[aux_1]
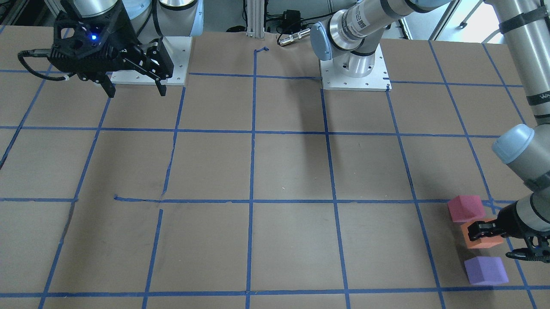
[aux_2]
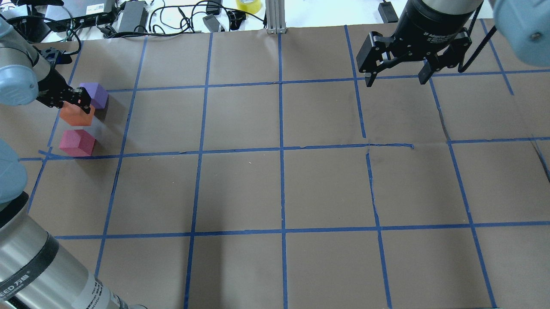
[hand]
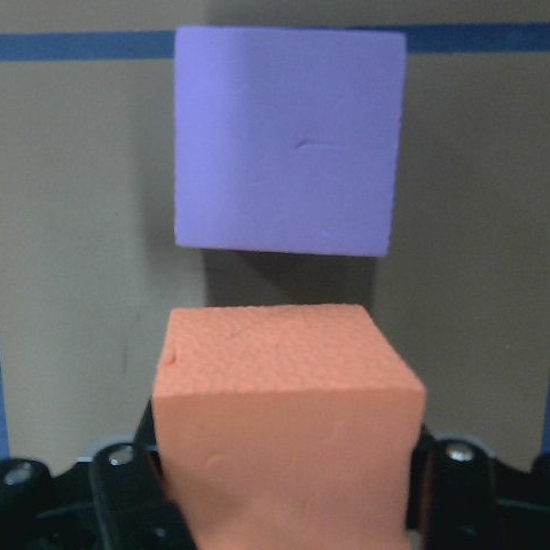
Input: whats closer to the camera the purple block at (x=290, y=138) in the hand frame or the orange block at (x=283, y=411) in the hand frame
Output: The orange block
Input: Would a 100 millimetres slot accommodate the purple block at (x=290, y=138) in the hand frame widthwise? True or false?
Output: True
